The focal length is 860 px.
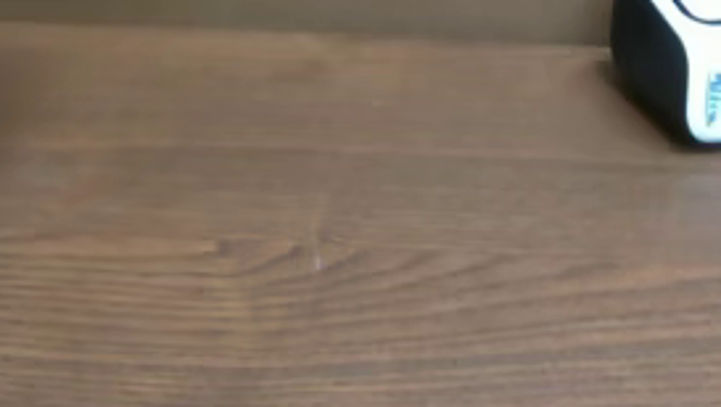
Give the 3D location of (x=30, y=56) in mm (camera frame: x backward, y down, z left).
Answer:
(-575, -99, 222)

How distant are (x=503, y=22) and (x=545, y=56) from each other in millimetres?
45

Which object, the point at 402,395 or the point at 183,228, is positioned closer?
the point at 402,395

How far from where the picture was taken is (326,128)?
498 millimetres

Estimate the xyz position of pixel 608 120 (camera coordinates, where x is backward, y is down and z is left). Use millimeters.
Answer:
(-513, -50, -150)

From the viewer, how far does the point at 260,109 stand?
1.702 feet

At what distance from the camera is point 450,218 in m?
0.42

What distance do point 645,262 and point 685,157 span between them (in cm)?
11.0

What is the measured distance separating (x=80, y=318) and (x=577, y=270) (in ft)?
0.71

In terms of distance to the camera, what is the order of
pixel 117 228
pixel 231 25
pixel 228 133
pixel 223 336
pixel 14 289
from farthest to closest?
pixel 231 25, pixel 228 133, pixel 117 228, pixel 14 289, pixel 223 336

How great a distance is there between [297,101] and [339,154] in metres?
0.07

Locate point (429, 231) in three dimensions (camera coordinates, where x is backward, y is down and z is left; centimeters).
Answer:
(-41.6, 1.3, -3.3)

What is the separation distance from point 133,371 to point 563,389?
16.5cm

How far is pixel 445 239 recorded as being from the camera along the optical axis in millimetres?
410

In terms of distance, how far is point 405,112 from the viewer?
1.701 feet

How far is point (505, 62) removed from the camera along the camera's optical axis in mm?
580

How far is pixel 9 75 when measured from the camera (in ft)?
1.81

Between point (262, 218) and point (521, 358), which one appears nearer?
point (521, 358)

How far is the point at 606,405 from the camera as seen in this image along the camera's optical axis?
0.33m

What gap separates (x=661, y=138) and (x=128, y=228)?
0.990 ft

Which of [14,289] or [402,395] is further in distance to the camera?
[14,289]

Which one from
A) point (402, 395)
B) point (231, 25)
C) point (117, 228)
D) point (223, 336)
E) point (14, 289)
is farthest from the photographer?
point (231, 25)

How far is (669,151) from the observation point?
48.3cm
